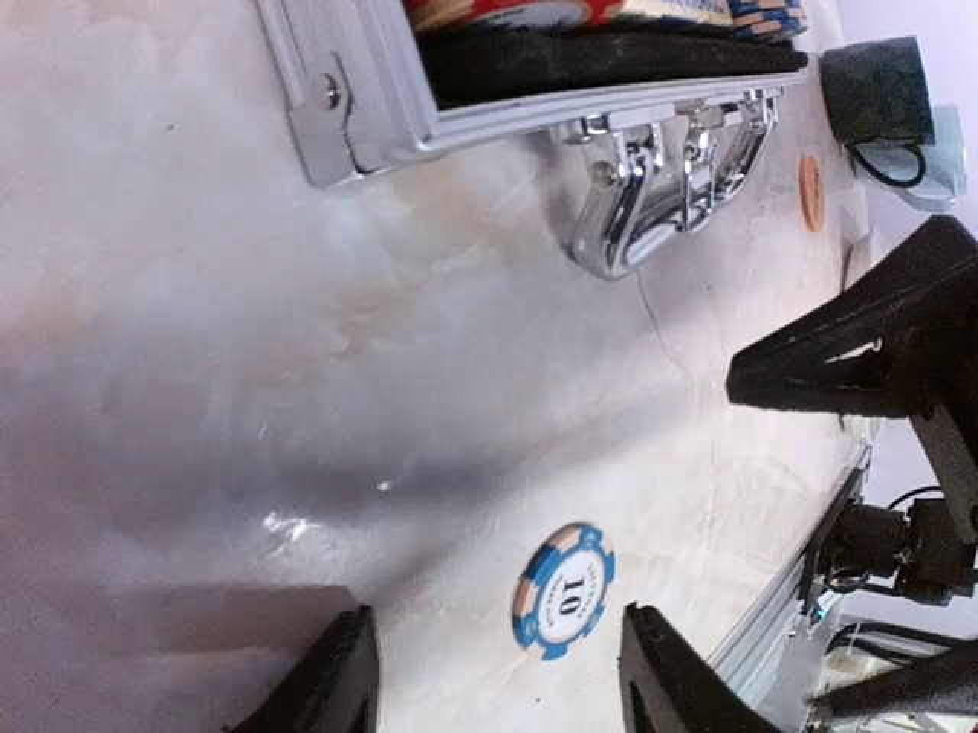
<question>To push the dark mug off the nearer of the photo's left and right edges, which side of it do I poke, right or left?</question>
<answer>left</answer>
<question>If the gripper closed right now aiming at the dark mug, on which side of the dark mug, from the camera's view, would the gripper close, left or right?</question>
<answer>left</answer>
